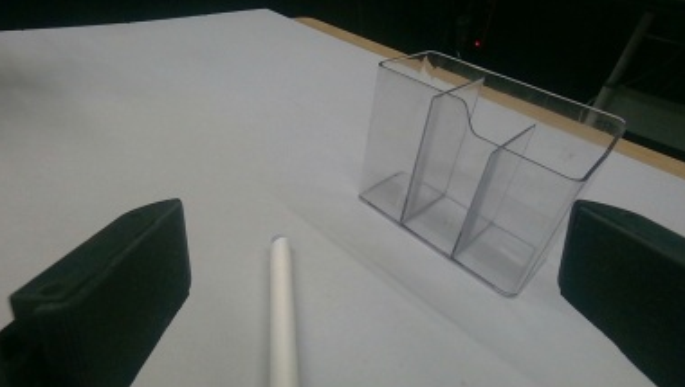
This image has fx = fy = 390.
how about the spot at pixel (529,119), is it farther than 54 cm from the camera
(Y/N) Answer: N
Distance from camera: which is greater, the spot at pixel (568,17) or the stick at pixel (282,323)? Tell me briefly. Answer: The spot at pixel (568,17) sits farther back.
How far from the camera would you say the holder at pixel (480,179) is in centimeters? Tell me briefly. Answer: Roughly 21.1 cm.
Looking at this photo, what's the depth of the spot at pixel (449,202) in centimeters? Tell me briefly. Answer: It's about 23.3 cm away.
